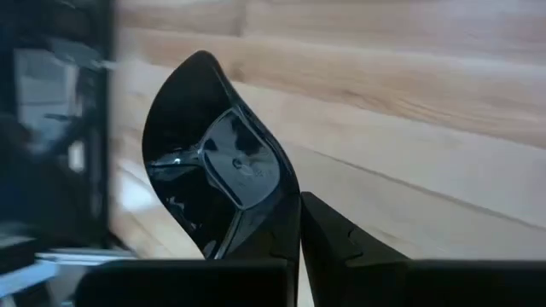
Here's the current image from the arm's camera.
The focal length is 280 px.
In terms of distance to the camera, which is greater: the spot located at (217, 182) or the point at (182, 247)? Answer in a sentence.
=> Of the two, the spot located at (217, 182) and the point at (182, 247), the farther is the point at (182, 247).
Estimate the camera's range to the point at (74, 93). Report lengths in cm. Answer in a sentence.
=> From where the picture was taken, the point at (74, 93) is about 44.2 centimetres away.
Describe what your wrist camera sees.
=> A glossy, curved black object with bright reflections is at the tips of dark gripper fingers, which come in from the bottom of the view. Behind it is a light wooden surface made of planks. Along the left side there is a blurry dark area with some grey parts.
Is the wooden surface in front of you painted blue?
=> No, it's light natural wood.
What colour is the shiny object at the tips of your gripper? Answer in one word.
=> Black
